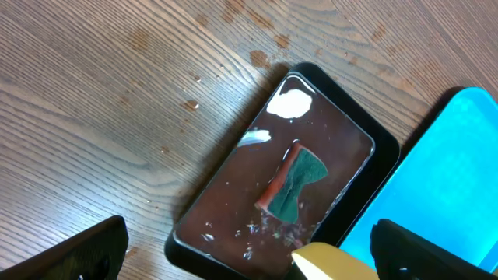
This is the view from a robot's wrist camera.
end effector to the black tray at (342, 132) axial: 23.9 centimeters
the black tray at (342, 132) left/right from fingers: right by 12.5 centimeters
